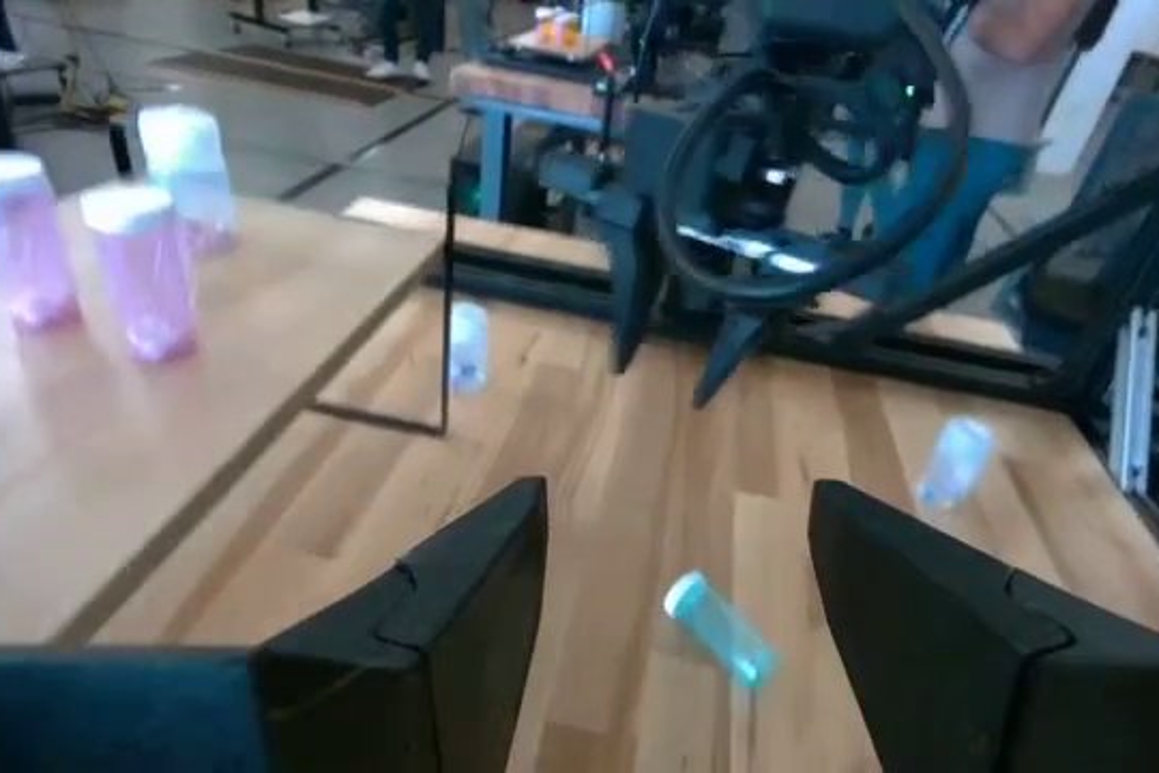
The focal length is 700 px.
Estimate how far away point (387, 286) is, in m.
0.34
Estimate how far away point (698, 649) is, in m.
0.37
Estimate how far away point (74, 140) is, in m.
2.88
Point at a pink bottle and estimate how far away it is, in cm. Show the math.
Position in the image: (125, 211)
Edge pixels: (120, 185), (174, 357)
Size in pixels = √((174 - 120)² + (357 - 185)²) = 180 px
True size ≈ 6.4 cm
Distance = focal length × true size / size in pixels = 700 × 6.4 / 180 = 24.9 cm
